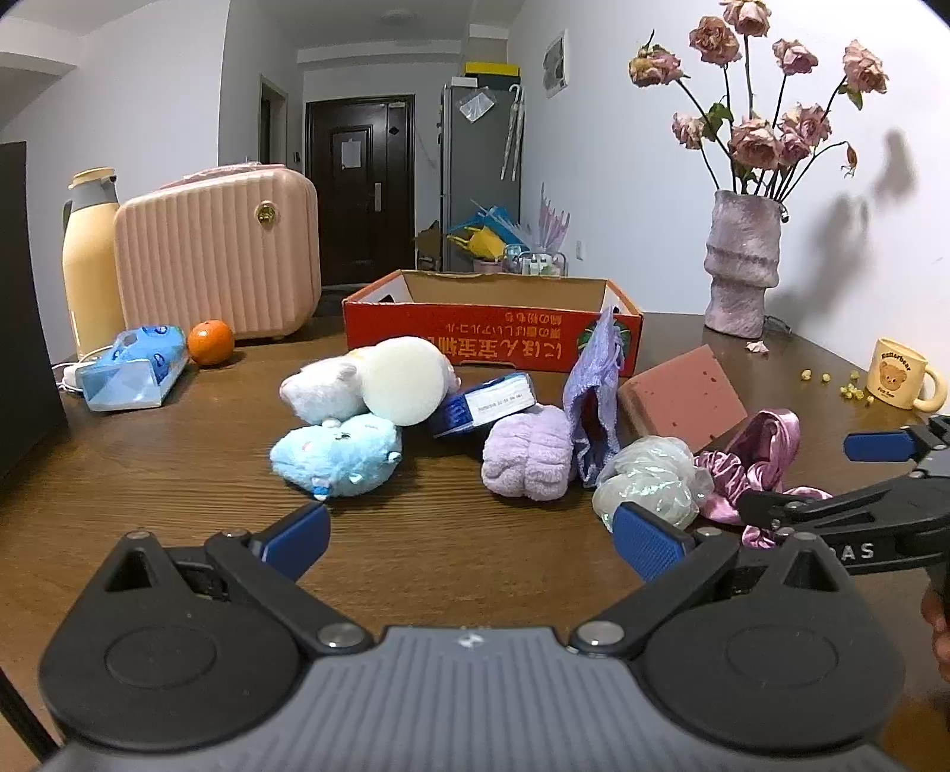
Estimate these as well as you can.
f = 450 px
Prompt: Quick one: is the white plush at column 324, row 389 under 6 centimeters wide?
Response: yes

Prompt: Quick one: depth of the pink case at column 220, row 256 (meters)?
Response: 0.502

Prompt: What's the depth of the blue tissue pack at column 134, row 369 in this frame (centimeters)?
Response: 36.4

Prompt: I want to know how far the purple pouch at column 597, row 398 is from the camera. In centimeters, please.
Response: 26.0

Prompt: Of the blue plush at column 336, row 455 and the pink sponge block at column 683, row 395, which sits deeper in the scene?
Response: pink sponge block

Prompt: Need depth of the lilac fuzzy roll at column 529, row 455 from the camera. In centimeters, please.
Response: 26.1

